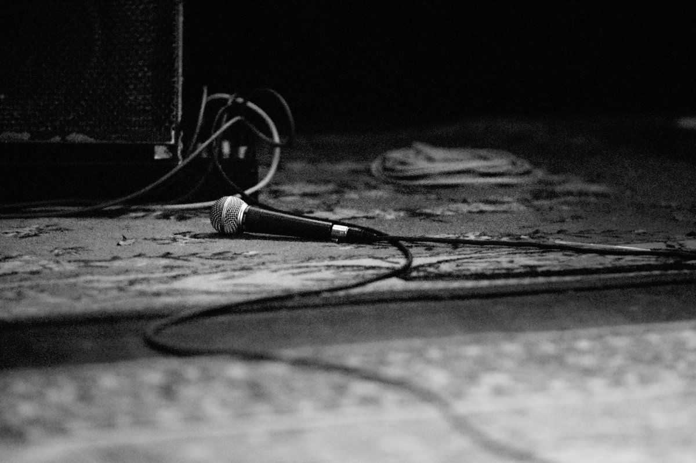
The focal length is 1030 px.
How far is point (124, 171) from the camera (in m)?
1.608
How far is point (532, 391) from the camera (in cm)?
95.5
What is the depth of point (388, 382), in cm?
95.3
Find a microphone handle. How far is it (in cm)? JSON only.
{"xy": [285, 225], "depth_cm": 137.5}
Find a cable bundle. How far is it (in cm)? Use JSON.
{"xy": [452, 167], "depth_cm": 191.4}
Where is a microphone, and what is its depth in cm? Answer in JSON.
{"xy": [279, 223], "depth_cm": 137.8}
